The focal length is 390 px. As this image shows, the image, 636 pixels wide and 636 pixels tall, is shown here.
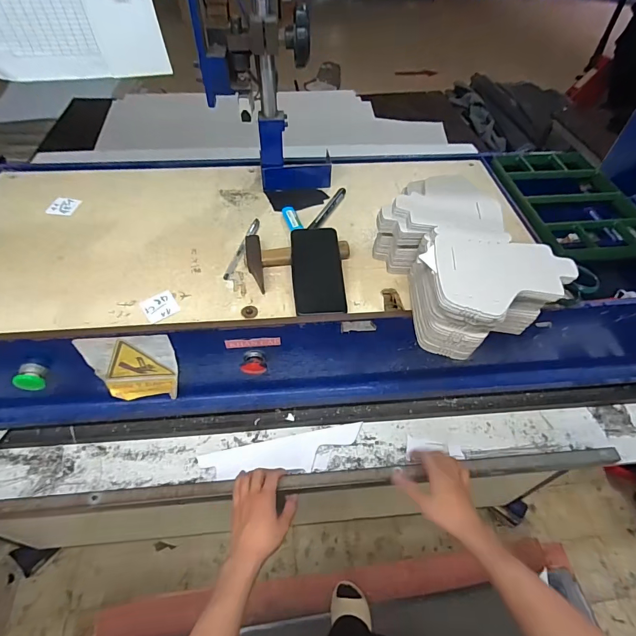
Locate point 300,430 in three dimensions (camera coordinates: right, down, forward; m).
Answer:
(-0.033, 0.213, 0.732)

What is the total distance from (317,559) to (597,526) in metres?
1.130

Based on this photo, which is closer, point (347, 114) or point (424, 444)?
point (424, 444)

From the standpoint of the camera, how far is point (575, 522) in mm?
1556

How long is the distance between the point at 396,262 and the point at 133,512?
1.464m

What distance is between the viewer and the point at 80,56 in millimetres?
619

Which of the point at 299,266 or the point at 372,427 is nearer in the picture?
the point at 299,266

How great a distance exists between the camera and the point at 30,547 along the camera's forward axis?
139.6cm

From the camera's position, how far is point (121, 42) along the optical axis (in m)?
0.604

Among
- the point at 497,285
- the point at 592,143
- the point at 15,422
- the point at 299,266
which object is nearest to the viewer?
the point at 497,285

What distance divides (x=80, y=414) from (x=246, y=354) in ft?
1.099

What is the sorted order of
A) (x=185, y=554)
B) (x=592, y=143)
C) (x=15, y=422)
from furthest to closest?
1. (x=592, y=143)
2. (x=185, y=554)
3. (x=15, y=422)

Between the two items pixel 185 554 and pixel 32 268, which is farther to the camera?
pixel 185 554

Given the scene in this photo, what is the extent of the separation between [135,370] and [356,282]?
0.371 meters

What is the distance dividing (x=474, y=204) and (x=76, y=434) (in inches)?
30.58

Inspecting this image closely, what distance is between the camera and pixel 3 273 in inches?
23.67

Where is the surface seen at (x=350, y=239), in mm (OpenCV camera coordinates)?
(56, -135, 665)

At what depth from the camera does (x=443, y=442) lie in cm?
72.1

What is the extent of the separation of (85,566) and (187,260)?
1.396m

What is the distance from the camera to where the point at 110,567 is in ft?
4.606

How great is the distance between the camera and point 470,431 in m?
0.743

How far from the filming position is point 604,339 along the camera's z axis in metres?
0.859

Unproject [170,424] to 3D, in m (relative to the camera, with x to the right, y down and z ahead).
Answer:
(-0.273, 0.197, 0.713)
